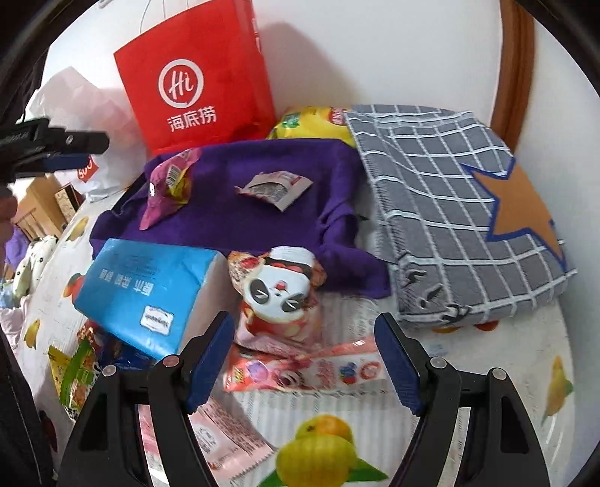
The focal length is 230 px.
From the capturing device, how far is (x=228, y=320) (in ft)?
0.34

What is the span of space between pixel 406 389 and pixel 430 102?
1.567 ft

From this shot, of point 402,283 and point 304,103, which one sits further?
point 304,103

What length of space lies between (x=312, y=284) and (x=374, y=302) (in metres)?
0.07

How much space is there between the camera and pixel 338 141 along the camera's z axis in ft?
0.93

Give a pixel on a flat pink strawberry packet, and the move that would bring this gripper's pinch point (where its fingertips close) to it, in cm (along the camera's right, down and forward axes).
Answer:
(304,371), offset (-0.1, 3.4, -0.1)

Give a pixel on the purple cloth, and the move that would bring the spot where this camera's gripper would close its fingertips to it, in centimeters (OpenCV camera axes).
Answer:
[240,217], offset (-7.3, -7.8, 12.1)

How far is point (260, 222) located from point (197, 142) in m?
0.21

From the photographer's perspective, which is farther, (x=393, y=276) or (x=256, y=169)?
(x=256, y=169)

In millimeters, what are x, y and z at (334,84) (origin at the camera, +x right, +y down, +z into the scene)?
(54, -308, 331)

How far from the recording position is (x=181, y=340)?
0.12 meters

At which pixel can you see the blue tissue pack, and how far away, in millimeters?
(146, 289), 134 millimeters

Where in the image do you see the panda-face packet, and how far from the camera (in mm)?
(279, 296), 127 mm

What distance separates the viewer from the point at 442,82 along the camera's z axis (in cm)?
28.6

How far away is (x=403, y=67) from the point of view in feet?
0.93

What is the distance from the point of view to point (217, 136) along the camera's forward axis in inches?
12.13

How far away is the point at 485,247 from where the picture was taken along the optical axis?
17.6 cm

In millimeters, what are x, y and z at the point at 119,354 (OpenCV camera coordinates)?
(-169, 91, 145)

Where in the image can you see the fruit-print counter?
(500, 351)

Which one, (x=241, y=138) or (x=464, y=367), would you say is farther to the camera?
(x=241, y=138)

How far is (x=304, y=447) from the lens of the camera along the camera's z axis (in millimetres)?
117

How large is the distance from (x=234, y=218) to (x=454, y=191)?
0.846 ft
